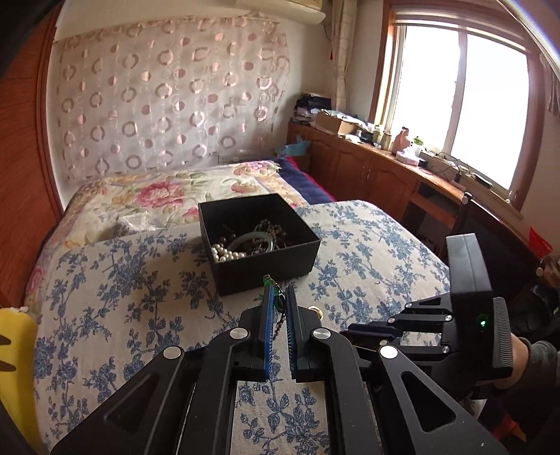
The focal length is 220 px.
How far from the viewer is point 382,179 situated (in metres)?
1.341

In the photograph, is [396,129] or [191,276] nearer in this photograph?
[191,276]

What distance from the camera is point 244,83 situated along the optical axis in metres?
1.618

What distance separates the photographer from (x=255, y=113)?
1.851 metres

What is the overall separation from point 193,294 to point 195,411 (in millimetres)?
213

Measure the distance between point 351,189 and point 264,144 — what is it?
1053 millimetres

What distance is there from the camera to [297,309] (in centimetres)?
9.5

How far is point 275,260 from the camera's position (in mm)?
241

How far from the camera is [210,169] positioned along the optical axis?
1.254 m

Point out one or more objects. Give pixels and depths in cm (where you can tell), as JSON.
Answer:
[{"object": "blue-flowered bedspread", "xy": [116, 280], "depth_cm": 22.6}, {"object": "pale green bangle", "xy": [250, 237]}, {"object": "green-stone chain necklace", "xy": [279, 303]}, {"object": "pink-flowered quilt", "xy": [158, 196], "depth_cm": 97.4}, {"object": "wooden cabinet", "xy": [364, 168], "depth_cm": 145.1}]

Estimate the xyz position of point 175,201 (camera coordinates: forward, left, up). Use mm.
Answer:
(949, 507, 180)

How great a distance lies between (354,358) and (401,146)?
169.2cm

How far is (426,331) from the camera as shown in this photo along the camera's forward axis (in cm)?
16.8

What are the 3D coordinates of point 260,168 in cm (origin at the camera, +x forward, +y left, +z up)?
(137.2, 12.8, 45.9)

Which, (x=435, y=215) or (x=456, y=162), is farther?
(x=456, y=162)

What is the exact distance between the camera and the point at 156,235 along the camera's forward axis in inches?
12.14

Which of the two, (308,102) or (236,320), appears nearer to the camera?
(236,320)

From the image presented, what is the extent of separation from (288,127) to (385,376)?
7.891 ft
